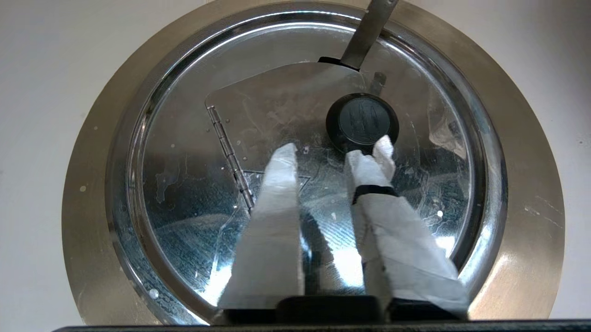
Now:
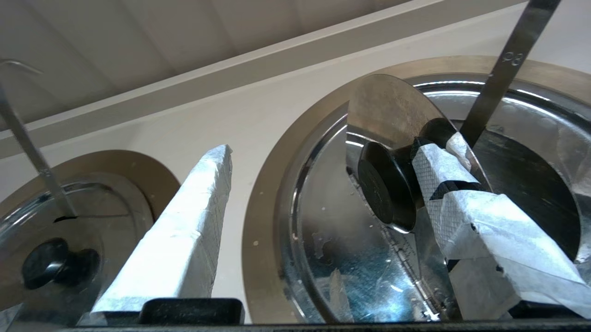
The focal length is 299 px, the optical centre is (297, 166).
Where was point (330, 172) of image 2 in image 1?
[185, 105]
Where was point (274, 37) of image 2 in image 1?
out of view
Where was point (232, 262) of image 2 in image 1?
[52, 208]
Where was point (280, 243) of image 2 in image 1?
[113, 185]
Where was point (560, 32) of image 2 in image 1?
out of view
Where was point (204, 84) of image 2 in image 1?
out of view
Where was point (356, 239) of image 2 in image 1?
[205, 182]
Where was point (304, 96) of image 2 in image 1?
[169, 10]
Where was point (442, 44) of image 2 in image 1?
out of view
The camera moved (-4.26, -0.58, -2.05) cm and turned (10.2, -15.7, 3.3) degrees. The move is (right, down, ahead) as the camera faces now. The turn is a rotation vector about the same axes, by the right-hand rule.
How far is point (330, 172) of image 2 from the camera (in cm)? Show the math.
Same point in image 1: (185, 105)
Lens distortion: small
With the camera's turn undone = (185, 105) rotated by (-10.2, 15.7, -3.3) degrees = (271, 165)
Shift in x = 271 - 330 = -59 px
Pixels from centre = 271 - 297 = -26 px
Depth = (focal length · move right - pixels from centre · move ahead) / shift = (299 · (-4.26) - (-26) · (-2.05)) / (-59) = (-1273.74 - 53.3) / (-59) = -1327.04 / (-59) = 22.5 cm
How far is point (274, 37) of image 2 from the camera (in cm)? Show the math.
Same point in image 1: out of view, so can't triangulate
Depth ≈ 32.0 cm
